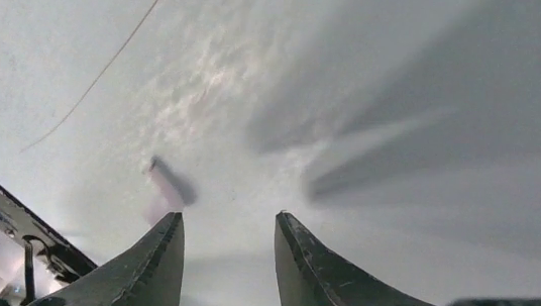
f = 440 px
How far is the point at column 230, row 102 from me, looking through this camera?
13.3 cm
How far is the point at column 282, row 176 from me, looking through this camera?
14.9 cm
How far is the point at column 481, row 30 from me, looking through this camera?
8.7 cm
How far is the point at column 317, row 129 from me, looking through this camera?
12.6 cm
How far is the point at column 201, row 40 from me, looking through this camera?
12.0 cm
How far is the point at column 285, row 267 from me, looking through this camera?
12.2 cm
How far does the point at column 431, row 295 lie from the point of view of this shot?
16.2 cm
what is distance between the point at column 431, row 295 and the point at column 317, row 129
8.2 cm
